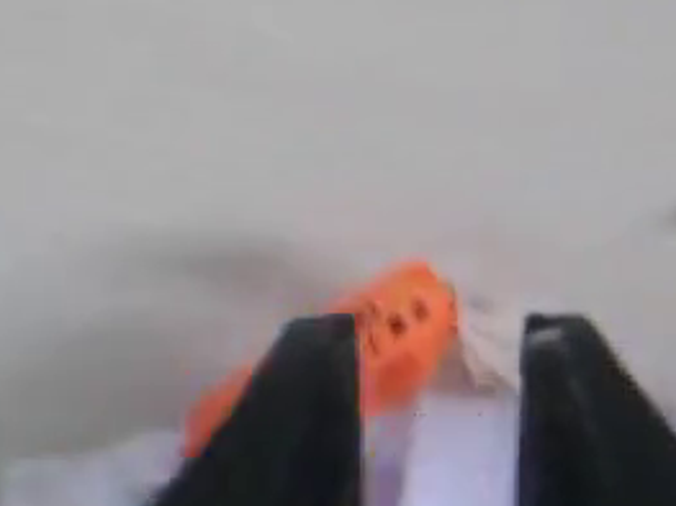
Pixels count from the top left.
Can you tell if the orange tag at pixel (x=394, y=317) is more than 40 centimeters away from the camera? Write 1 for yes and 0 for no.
0
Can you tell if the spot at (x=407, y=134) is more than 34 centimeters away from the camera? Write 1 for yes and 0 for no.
0
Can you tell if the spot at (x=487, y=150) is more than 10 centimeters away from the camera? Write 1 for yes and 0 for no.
1
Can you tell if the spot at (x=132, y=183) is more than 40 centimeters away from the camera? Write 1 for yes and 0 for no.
0
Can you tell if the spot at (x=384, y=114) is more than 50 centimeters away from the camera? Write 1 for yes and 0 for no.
0
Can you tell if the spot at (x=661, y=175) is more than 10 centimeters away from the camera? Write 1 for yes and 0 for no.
1
